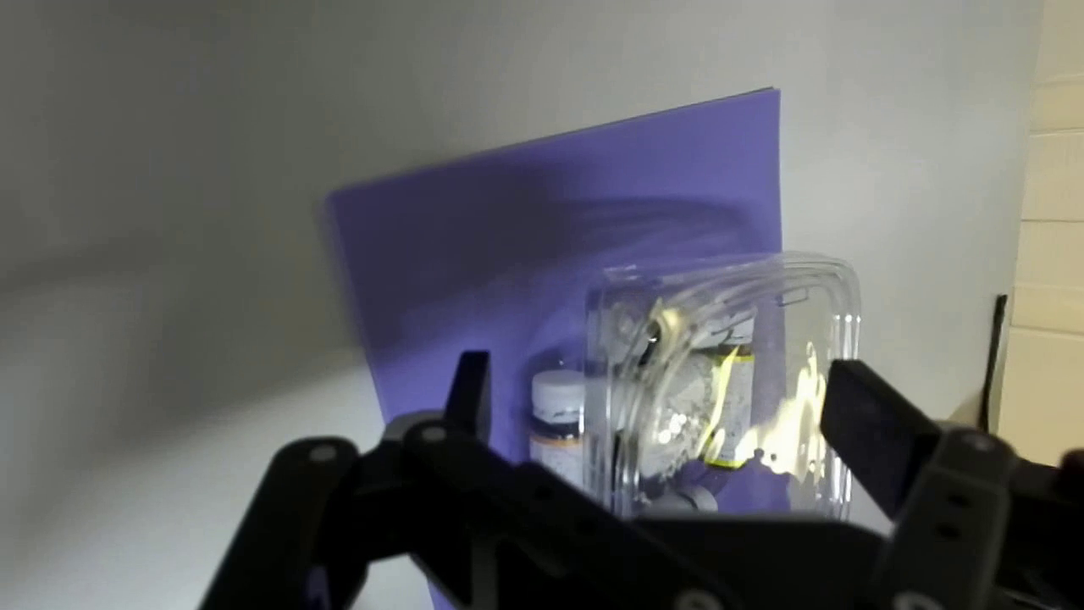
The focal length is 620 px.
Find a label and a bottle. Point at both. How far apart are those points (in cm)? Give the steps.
Label: pixel (555, 451), depth ≈ 22.1 cm
Bottle: pixel (559, 388), depth ≈ 22.1 cm
Difference across the image ≈ 2.3 cm
Depth difference = 22.1 − 22.1 = 0.0 cm
Straight-line distance = √(difference across the image² + depth difference²) = √(2.3² + 0.0²) = 2.3 cm
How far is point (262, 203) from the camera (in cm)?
16.1
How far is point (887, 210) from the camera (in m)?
0.48
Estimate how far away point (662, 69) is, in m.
0.27
